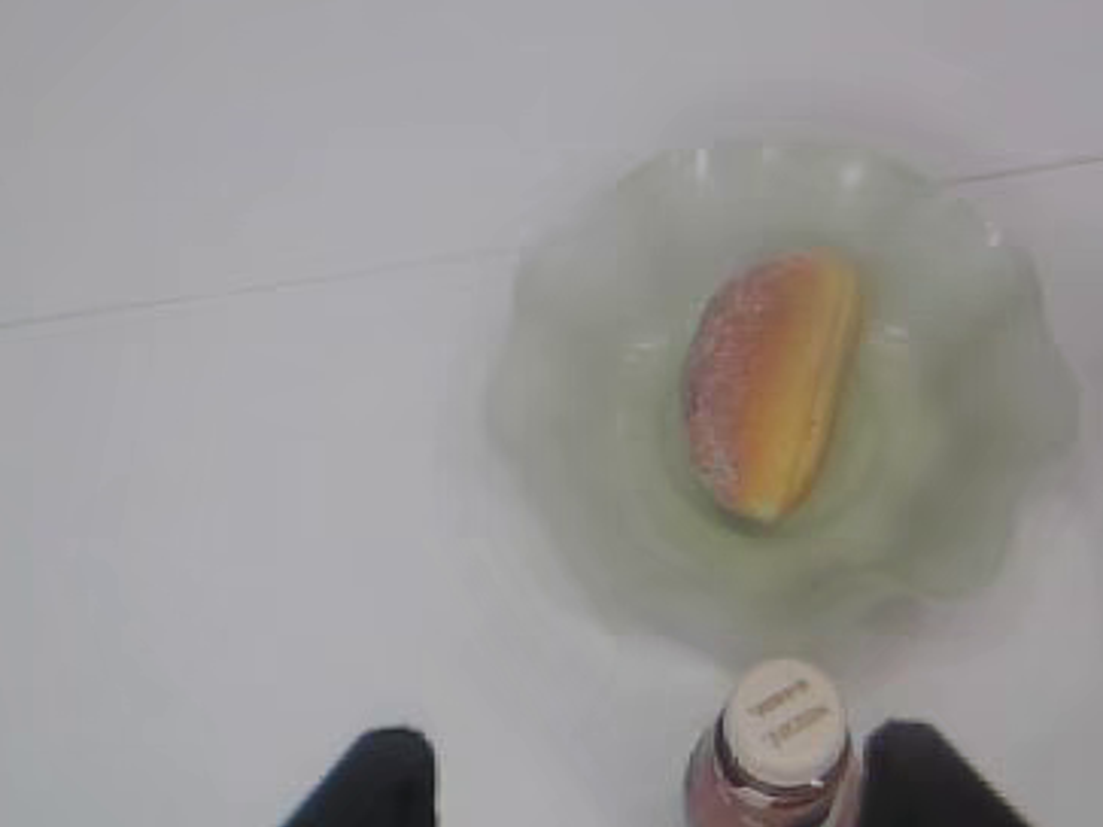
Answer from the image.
1. Answer with the object that is smaller in real life, the pale green plate at pixel (958, 405) or the bread.
bread
2. Which direction, right or left, gets the pale green plate at pixel (958, 405) over to the bread?
left
